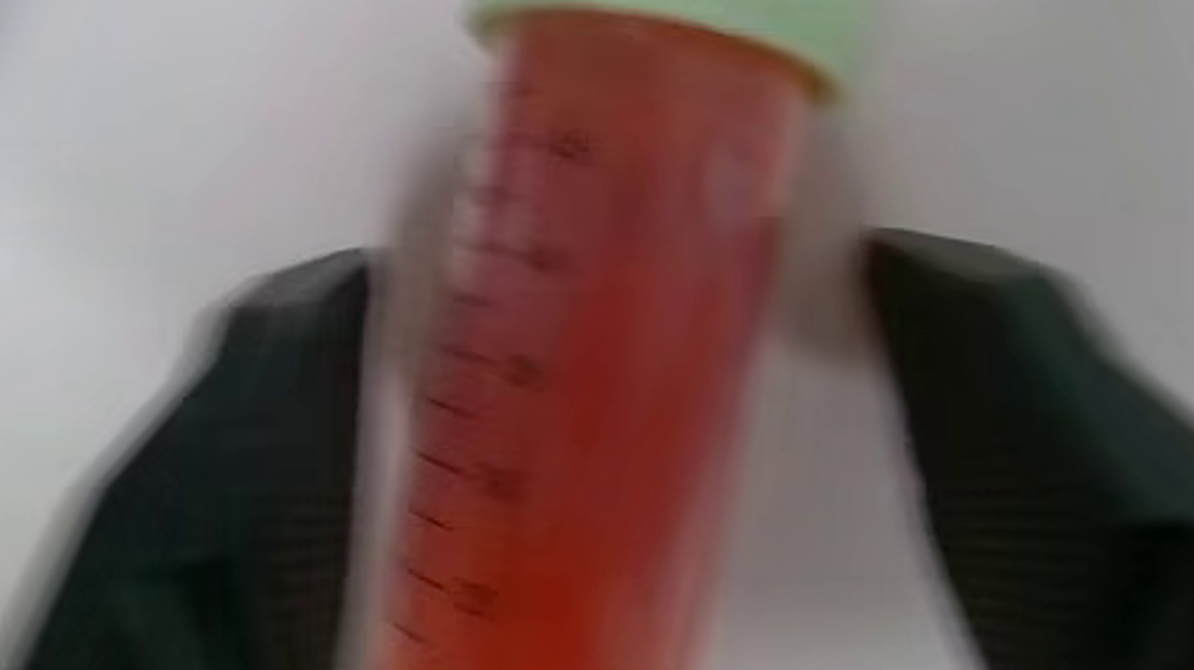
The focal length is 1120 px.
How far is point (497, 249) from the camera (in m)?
0.091
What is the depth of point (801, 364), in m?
0.106
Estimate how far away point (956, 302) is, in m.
0.089
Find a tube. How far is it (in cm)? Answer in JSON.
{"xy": [615, 347], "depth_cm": 8.8}
